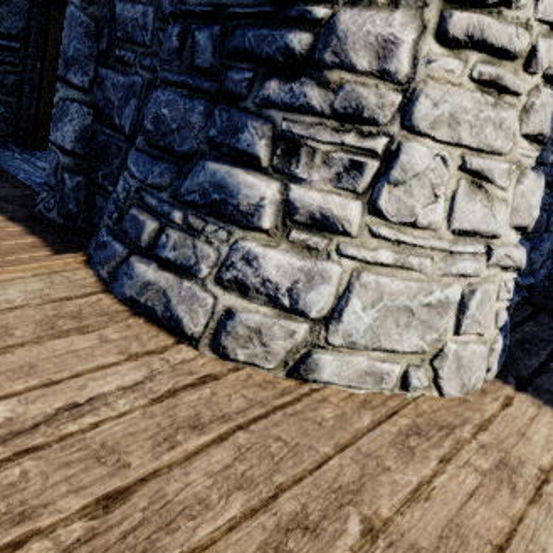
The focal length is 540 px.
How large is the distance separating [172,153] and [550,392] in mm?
3452

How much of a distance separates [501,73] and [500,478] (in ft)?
7.69

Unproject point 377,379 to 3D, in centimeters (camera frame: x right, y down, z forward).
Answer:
(63, 64, 376)

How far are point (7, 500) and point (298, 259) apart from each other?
2.03 meters

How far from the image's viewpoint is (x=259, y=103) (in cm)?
352

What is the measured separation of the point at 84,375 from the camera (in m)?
3.11

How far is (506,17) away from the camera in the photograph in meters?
3.16

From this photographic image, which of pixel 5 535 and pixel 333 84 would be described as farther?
pixel 333 84

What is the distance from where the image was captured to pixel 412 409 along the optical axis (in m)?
3.77

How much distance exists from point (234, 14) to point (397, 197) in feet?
5.57

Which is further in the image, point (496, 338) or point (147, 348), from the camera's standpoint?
point (496, 338)

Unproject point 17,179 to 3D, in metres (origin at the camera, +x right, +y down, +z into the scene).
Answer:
(-3.33, -1.26, 6.46)

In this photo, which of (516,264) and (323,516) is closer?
(323,516)

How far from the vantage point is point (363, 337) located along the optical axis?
3596 mm

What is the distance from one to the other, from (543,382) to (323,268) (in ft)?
7.63

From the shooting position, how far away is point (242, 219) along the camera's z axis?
3583 mm

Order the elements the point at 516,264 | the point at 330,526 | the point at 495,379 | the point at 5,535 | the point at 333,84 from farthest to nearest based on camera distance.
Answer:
the point at 495,379 > the point at 516,264 > the point at 333,84 > the point at 330,526 > the point at 5,535

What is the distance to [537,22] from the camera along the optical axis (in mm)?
3270

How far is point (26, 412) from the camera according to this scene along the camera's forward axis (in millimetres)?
2722

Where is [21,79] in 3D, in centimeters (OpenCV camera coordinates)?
(-390, -300, 748)

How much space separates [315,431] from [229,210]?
4.80 feet

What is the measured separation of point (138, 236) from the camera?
4.07 metres

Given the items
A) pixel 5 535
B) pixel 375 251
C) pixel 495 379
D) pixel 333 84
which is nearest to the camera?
pixel 5 535
